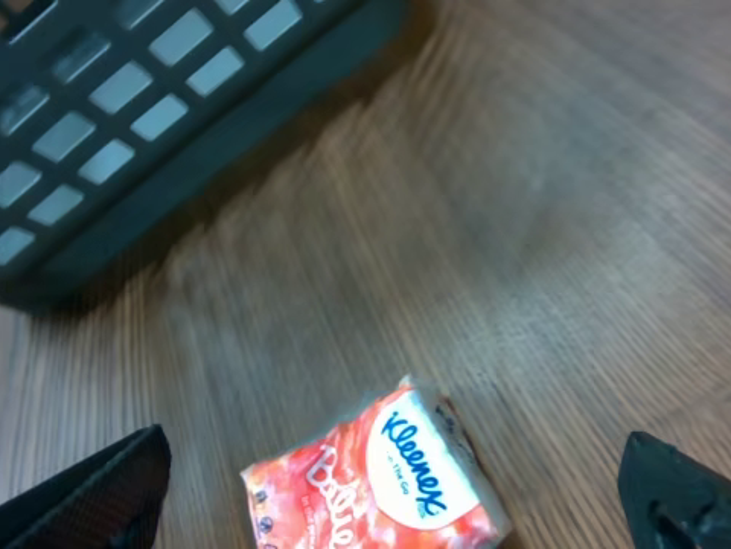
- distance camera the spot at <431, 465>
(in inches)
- 5.4in.
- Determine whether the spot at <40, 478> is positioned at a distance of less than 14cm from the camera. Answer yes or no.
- No.
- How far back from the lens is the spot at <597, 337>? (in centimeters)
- 15.9cm.
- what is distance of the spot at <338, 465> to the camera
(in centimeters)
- 15.0cm.
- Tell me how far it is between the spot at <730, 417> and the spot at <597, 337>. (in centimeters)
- 4.2cm.
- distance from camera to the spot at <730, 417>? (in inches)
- 5.3in.
